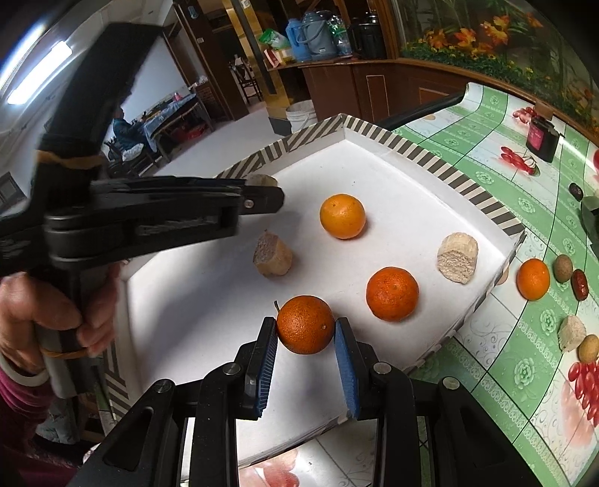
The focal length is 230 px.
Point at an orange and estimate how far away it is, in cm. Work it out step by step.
Location: (392, 291)
Edge pixels: (392, 266), (392, 321)
Apparent size = 321 - 266 = 55 px
Actual size ≈ 3.2 cm
Distance = focal length * actual size / apparent size = 230 * 3.2 / 55 = 13.4 cm
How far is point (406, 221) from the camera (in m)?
0.172
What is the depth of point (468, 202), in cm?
14.6
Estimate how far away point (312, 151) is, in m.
0.243
